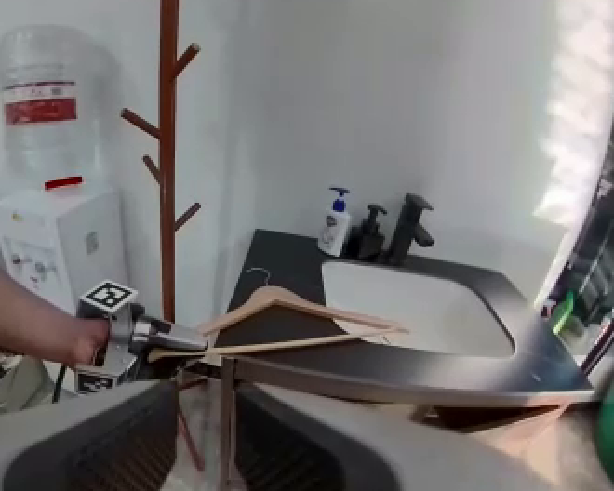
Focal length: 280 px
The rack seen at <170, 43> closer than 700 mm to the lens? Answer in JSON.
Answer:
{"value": true}
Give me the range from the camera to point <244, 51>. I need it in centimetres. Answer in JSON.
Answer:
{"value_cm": 61.4}
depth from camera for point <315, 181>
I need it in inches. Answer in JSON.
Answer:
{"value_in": 30.7}
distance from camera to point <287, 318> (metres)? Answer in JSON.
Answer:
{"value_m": 0.508}
